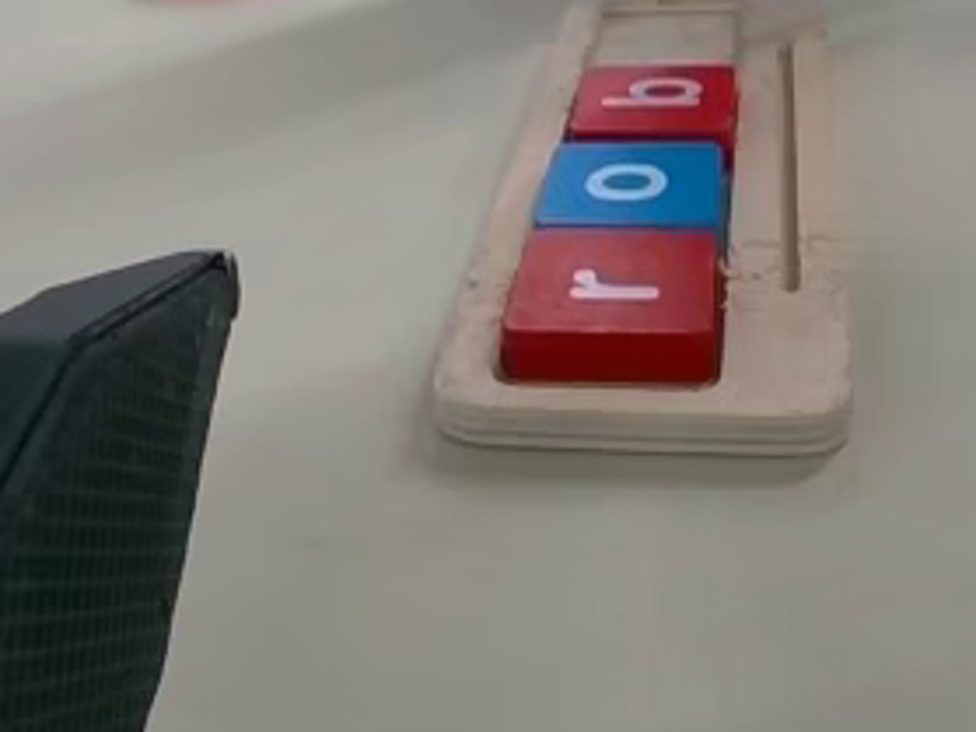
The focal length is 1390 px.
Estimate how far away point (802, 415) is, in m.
0.189
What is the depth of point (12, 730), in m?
0.064
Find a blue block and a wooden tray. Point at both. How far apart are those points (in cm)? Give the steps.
Blue block: at (606, 187), depth ≈ 23.9 cm
Wooden tray: at (778, 397), depth ≈ 19.2 cm
Difference in the image plane ≈ 3.8 cm
Depth difference = 23.9 − 19.2 = 4.7 cm
Total distance = √(difference in the image plane² + depth difference²) = √(3.8² + 4.7²) = 6.0 cm
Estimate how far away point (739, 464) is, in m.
0.192
